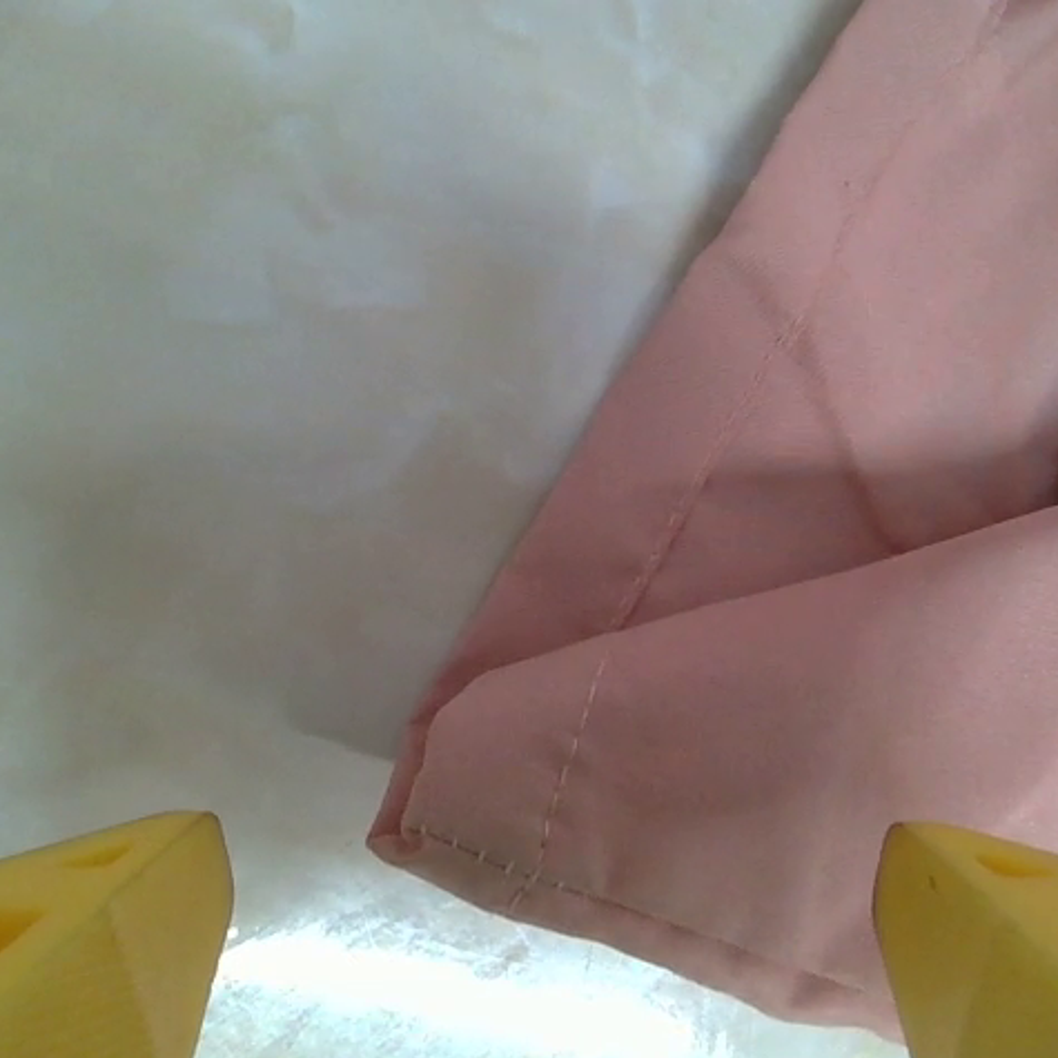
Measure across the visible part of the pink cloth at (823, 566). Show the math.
Physical size ~ 14.0 cm
Opposite edges: (823, 70), (823, 1021)
Size in the image = 1021 - 70 = 951 px
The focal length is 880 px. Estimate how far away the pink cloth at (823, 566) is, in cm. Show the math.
Depth = focal length * physical size / size in the image = 880 * 14.0 / 951 = 13.0 cm
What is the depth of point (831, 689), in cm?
11.9
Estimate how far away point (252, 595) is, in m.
0.111
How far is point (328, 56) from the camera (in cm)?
11.1
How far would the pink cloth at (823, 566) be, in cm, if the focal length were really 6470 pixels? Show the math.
Depth = focal length * physical size / size in the image = 6470 * 14.0 / 951 = 95.2 cm
